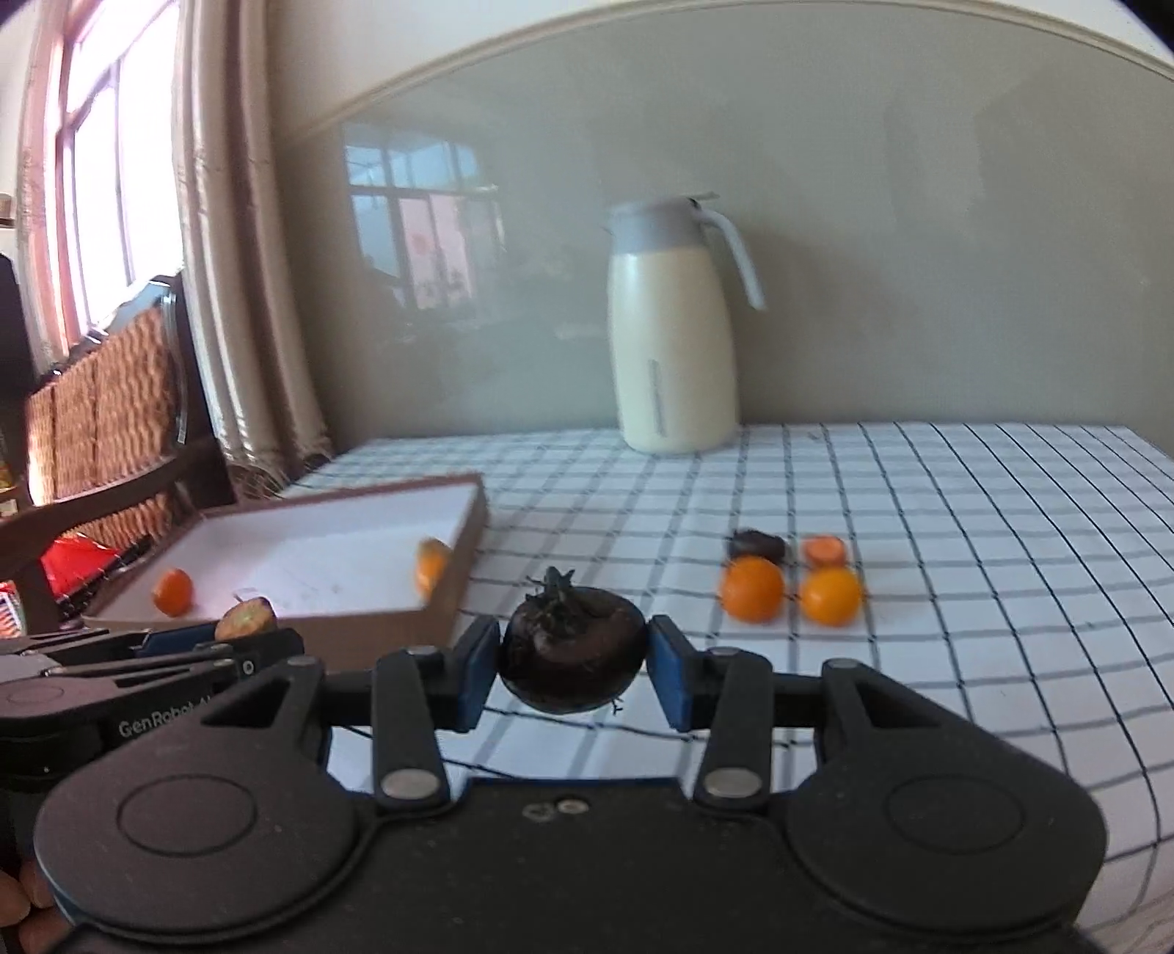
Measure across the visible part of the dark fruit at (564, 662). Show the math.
Actual size ≈ 3.4 cm
Opposite edges: (540, 710), (602, 590)
Size in the image = √((602 − 540)² + (710 − 590)²) = 135 px
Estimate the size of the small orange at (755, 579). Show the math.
Actual size ≈ 3.7 cm
Opposite edges: (742, 620), (763, 558)
Size in the image = √((763 − 742)² + (620 − 558)²) = 65 px
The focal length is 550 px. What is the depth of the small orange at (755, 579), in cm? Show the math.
Distance from the camera = focal length × actual size / size in the image = 550 × 3.7 / 65 = 31.3 cm
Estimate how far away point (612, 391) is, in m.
0.686
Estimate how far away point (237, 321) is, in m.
0.687
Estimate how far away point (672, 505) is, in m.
0.465
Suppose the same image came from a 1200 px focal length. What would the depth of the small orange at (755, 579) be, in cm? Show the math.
Distance from the camera = focal length × actual size / size in the image = 1200 × 3.7 / 65 = 68.3 cm
